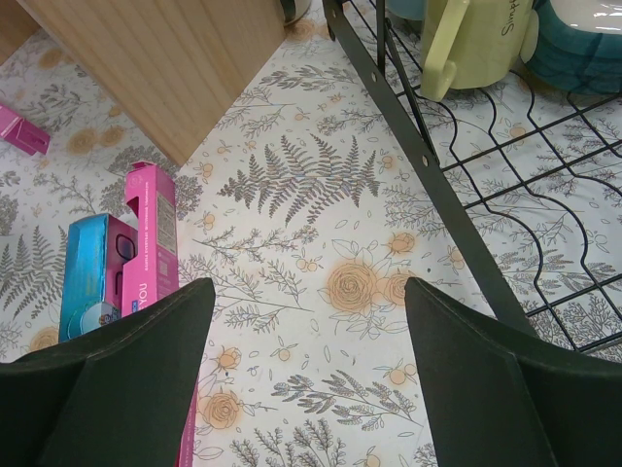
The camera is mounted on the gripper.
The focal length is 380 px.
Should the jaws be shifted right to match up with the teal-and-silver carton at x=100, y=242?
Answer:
No
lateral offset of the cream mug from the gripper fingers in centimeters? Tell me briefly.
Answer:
Approximately 12.5 cm right.
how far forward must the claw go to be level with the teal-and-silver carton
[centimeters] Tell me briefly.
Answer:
That'd be 12.4 cm.
